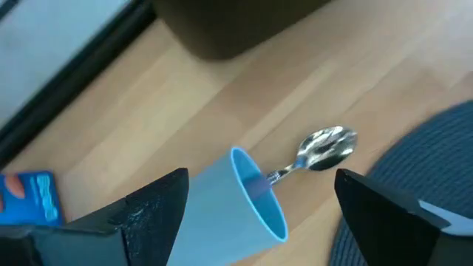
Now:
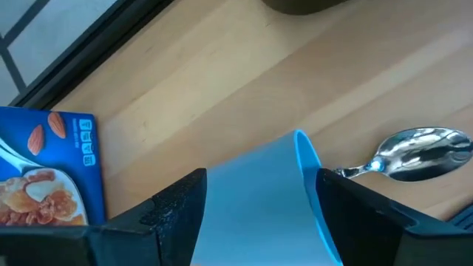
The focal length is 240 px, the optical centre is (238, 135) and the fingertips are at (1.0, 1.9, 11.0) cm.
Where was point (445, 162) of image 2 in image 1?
[337, 152]
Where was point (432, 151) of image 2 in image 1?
[326, 146]
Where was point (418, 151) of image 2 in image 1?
[321, 146]
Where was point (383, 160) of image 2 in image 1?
[303, 158]
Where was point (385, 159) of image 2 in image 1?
[304, 156]
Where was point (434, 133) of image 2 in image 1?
[326, 132]
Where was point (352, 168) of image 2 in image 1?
[283, 168]
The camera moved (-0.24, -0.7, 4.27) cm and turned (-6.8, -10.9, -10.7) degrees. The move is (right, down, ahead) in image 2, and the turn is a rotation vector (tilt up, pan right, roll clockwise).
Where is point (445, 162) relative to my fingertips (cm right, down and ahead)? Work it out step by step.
In image 1: (337, 152)
Lens distortion: small
Corrected for the turn = (337, 152) rotated by (6.8, 10.9, 10.7) degrees = (392, 148)
Disparity in x = 392 - 445 = -53 px
Pixels from centre = 392 - 238 = 154 px
Depth = (focal length × move right - pixels from centre × move ahead) / disparity = (240 × (-0.24) - 154 × 4.27) / (-53) = (-57.6 - 657.58) / (-53) = -715.18 / (-53) = 13.5 cm
Right of the camera ≈ 11.8 cm
Down from the camera ≈ 1.5 cm
From the fingertips = (right, down, depth) - fingertips = (11.8, 1.5, 13.5) - (1.0, 1.9, 11.0) = (10.8, -0.4, 2.5) cm
Would closing now pinch that exact spot? no
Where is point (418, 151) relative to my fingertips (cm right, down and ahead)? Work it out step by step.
In image 1: (321, 146)
Lens distortion: small
Corrected for the turn = (321, 146) rotated by (6.8, 10.9, 10.7) degrees = (375, 138)
Disparity in x = 375 - 418 = -43 px
Pixels from centre = 375 - 238 = 137 px
Depth = (focal length × move right - pixels from centre × move ahead) / disparity = (240 × (-0.24) - 137 × 4.27) / (-43) = (-57.6 - 584.99) / (-43) = -642.59 / (-43) = 14.9 cm
Right of the camera = (x - centre x) × depth / focal length = (418 - 238) × 14.9 / 240 = 11.2 cm
Down from the camera = (y - centre y) × depth / focal length = (151 - 135) × 14.9 / 240 = 1.0 cm
From the fingertips = (right, down, depth) - fingertips = (11.2, 1.0, 14.9) - (1.0, 1.9, 11.0) = (10.2, -0.9, 3.9) cm
Would closing now pinch that exact spot? no
